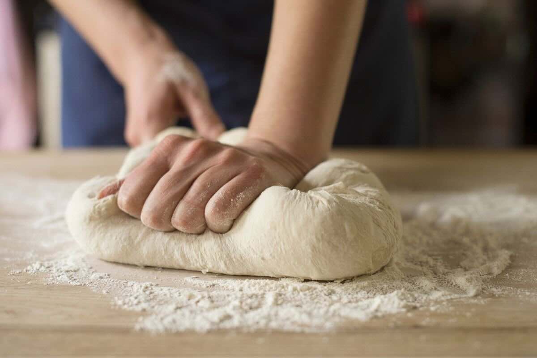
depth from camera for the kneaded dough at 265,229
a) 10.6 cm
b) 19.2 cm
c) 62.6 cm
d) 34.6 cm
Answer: c
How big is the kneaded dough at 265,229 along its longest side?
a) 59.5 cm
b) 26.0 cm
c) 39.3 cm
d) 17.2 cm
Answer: b
